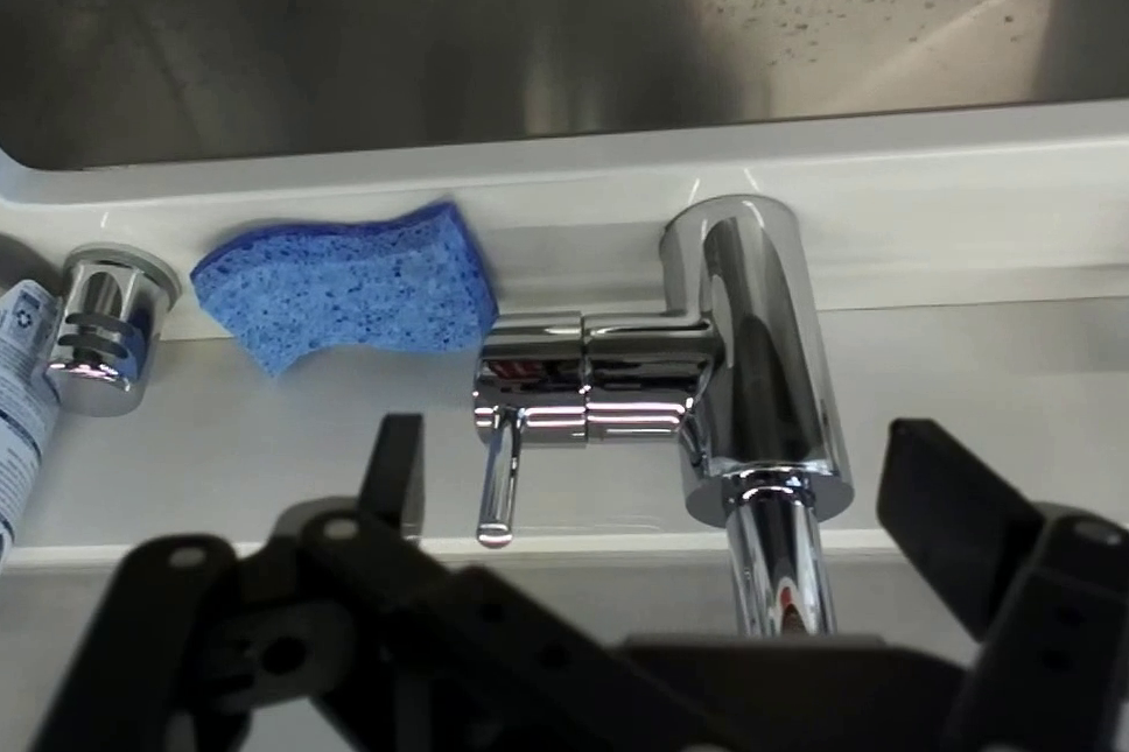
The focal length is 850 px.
- farther from viewpoint the tall faucet vs the chrome cap: the chrome cap
- distance from camera to the blue sponge: 33.8 centimeters
- the chrome cap major axis length: 6.9 centimeters
